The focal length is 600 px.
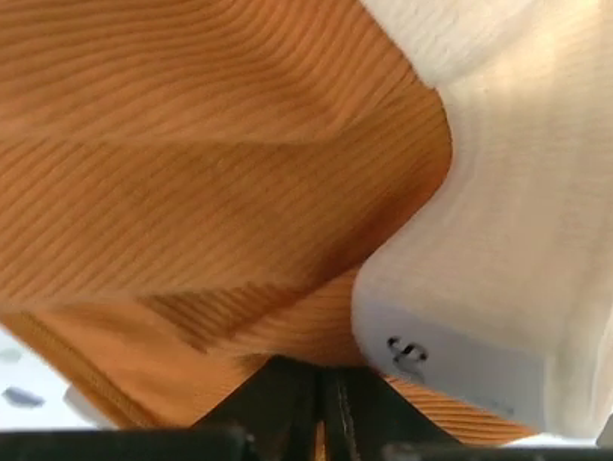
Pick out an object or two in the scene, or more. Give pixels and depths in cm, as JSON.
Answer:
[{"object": "ribbed orange fabric", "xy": [162, 115], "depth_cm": 9.3}]

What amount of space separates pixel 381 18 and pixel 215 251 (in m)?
0.046

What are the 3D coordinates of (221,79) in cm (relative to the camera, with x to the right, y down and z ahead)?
(-1.4, -2.4, 9.7)

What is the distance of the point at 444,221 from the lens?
0.341 ft

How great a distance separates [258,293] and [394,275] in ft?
0.085

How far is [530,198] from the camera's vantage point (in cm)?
9.9

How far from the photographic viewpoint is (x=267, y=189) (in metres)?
0.102

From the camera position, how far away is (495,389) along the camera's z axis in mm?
100

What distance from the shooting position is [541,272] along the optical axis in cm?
9.6

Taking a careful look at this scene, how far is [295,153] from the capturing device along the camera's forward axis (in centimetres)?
10.2

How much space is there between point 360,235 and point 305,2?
0.041 m

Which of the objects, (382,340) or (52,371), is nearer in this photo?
(382,340)

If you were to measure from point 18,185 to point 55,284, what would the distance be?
16 millimetres

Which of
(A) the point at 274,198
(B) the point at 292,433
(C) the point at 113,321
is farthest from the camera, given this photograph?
(C) the point at 113,321

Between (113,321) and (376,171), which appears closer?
(376,171)

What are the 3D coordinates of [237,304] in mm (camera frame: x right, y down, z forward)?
(-13, 14, 114)

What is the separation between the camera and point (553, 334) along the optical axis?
9.4 cm

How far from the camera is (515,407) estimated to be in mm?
100
